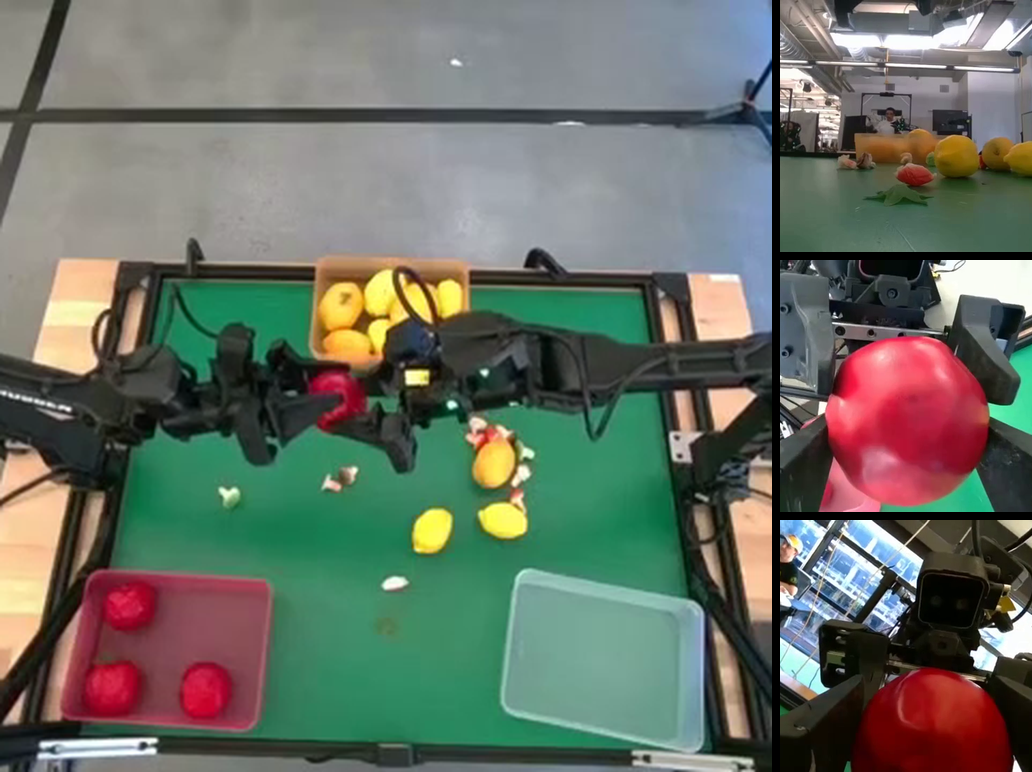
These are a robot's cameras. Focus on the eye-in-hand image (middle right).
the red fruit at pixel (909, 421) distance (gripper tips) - 0.034 metres.
